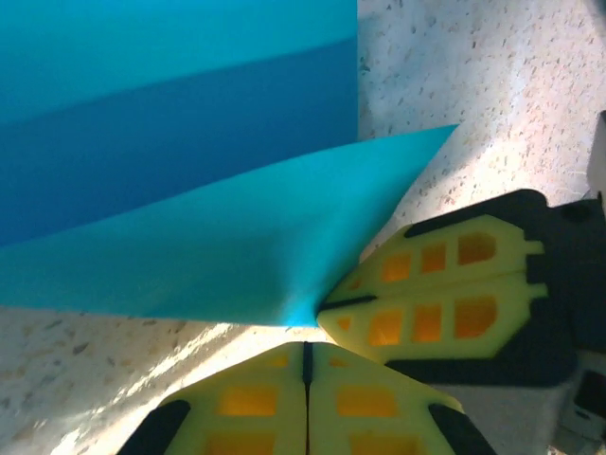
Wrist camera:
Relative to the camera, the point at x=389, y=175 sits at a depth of 115 mm.
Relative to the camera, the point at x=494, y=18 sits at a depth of 125 mm.
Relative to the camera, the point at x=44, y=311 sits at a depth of 65 mm.
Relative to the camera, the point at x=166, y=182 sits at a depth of 70 mm.
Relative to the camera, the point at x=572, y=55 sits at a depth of 184 mm.
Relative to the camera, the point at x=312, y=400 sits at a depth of 63 mm.
